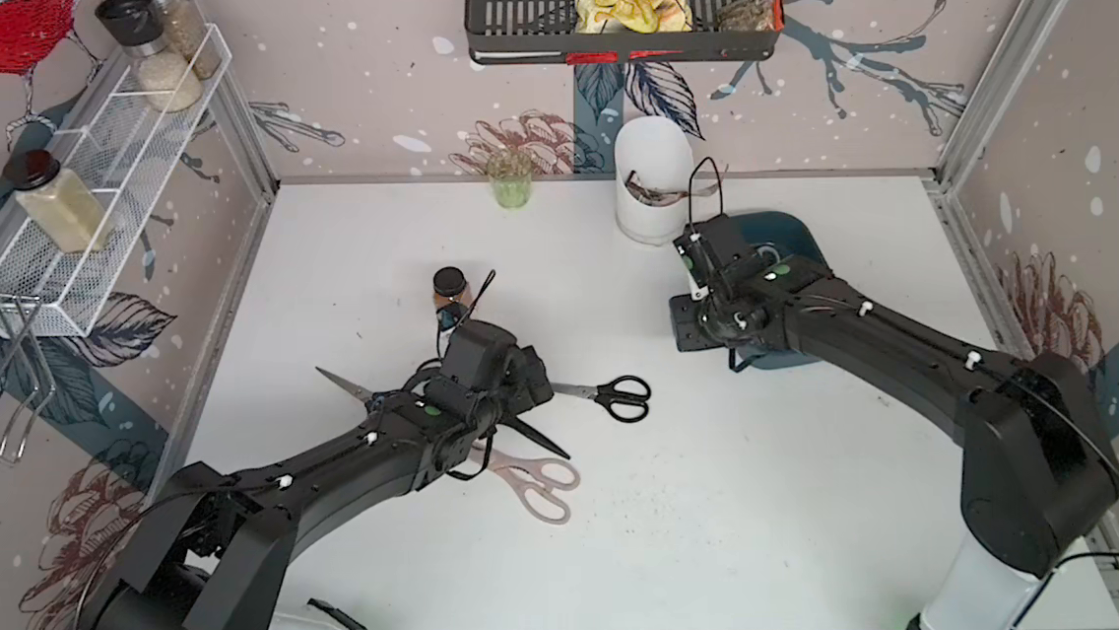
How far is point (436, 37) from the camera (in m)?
1.089
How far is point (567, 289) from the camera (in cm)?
107.4
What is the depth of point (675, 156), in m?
1.078
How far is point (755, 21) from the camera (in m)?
0.894
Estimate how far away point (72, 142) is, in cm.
77.2
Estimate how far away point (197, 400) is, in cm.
103.1
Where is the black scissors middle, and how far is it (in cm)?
(625, 395), 96.5 cm
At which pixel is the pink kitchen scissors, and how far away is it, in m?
(537, 483), 0.894 m
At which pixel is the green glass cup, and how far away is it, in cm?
(510, 193), 114.7 cm
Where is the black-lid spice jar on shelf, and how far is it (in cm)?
(165, 81), 84.0 cm
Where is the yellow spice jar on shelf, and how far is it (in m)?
(63, 205), 0.675 m
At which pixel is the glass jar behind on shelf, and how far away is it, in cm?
(201, 52), 88.0 cm
